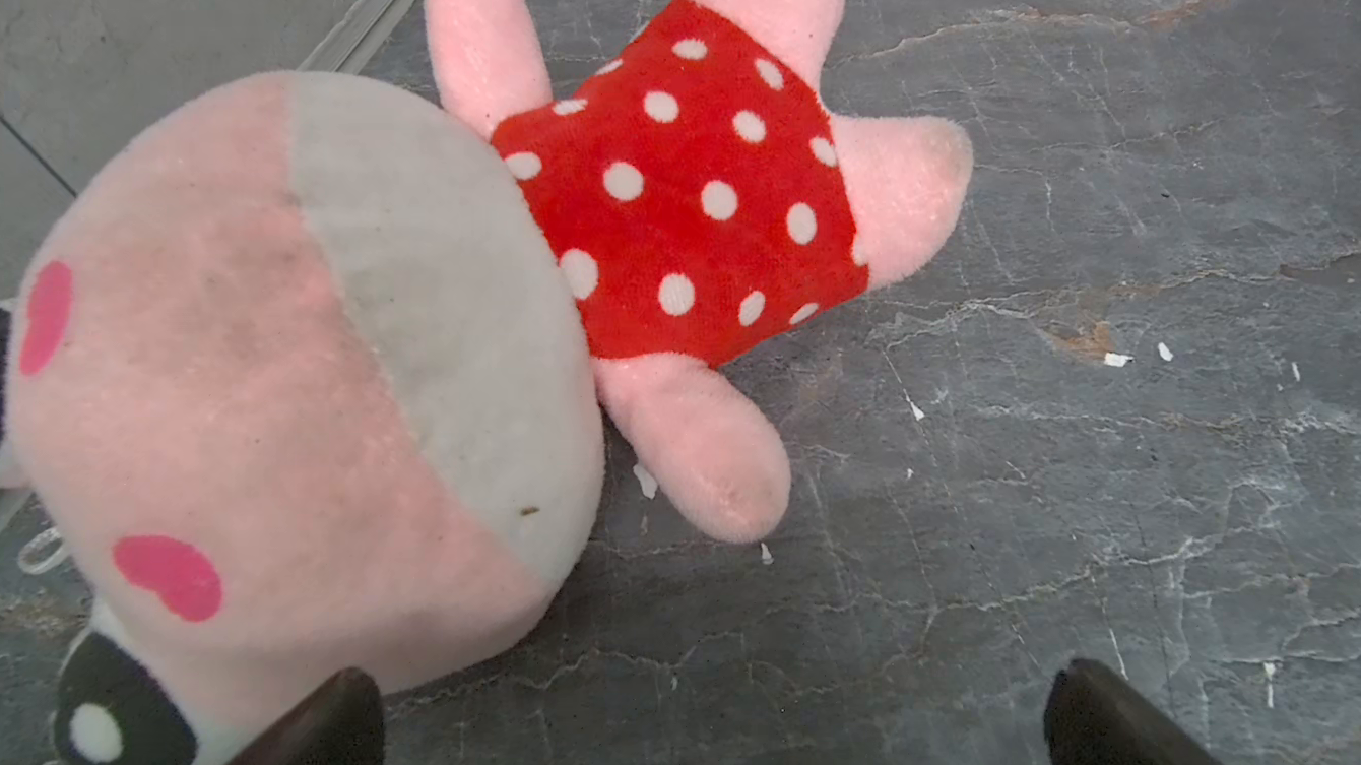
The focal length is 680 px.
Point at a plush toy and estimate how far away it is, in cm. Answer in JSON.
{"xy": [323, 327], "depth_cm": 10.1}
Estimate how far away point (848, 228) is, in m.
0.16
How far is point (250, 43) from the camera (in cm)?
30.4
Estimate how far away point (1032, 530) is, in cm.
16.1
